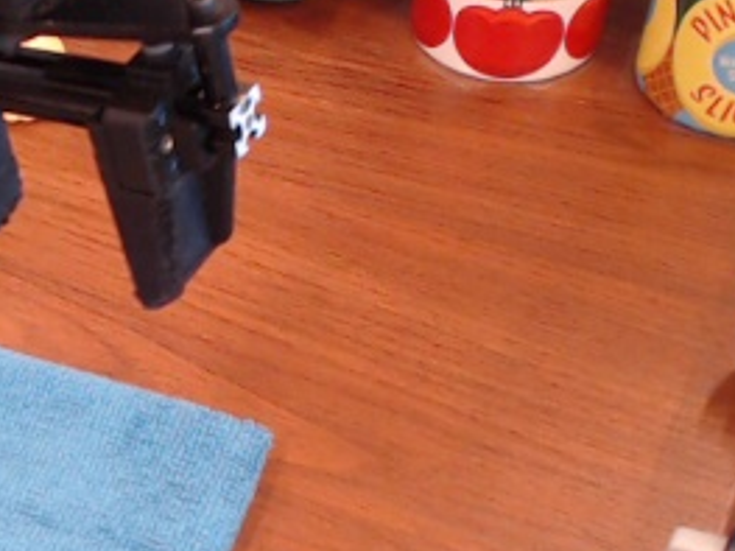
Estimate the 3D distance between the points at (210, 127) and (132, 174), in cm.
1.7
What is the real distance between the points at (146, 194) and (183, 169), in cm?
0.8
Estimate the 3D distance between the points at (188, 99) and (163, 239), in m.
0.028
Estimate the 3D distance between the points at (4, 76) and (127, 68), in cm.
2.6
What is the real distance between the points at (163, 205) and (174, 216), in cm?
0.4
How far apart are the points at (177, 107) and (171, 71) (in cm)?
0.7
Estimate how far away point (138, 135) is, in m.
0.305
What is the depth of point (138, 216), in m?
0.321
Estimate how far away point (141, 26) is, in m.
0.297
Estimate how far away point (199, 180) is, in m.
0.336
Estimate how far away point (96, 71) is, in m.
0.323
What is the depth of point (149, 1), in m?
0.302
